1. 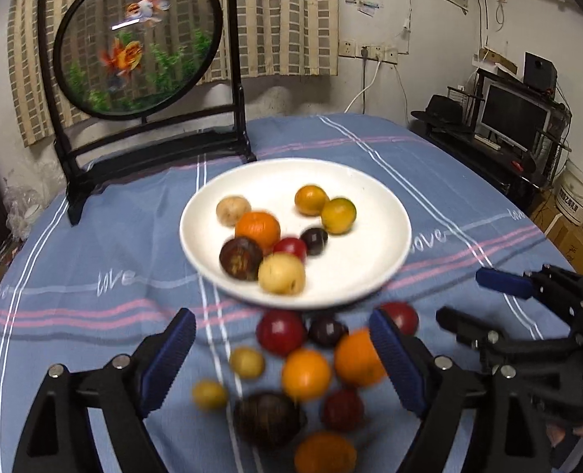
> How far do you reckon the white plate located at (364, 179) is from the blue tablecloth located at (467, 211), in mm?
172 millimeters
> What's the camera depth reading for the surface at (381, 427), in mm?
136 millimeters
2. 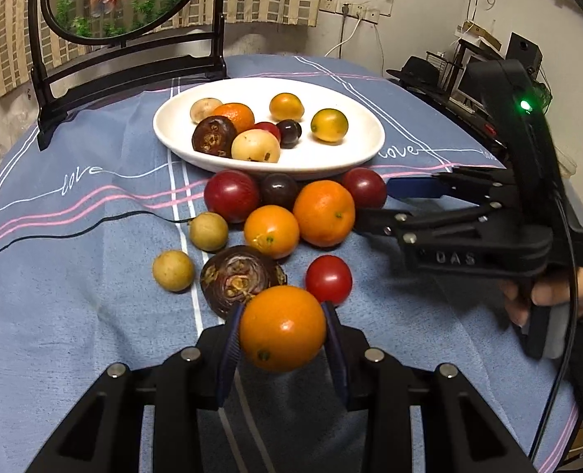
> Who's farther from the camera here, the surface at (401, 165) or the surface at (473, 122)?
The surface at (473, 122)
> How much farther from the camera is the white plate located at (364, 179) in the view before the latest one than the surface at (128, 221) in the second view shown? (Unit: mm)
176 millimeters
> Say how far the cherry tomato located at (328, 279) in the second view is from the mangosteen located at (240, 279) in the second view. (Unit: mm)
48 millimeters
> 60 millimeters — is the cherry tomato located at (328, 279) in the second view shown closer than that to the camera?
No
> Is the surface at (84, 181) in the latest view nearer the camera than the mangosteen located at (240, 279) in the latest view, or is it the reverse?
The mangosteen located at (240, 279) in the latest view
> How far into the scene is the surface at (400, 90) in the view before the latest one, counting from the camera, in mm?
1082 millimeters
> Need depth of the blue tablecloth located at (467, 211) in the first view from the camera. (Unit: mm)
315 millimeters
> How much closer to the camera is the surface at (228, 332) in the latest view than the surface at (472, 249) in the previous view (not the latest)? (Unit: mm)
169 millimeters
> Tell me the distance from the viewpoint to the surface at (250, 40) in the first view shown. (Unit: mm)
726 millimeters
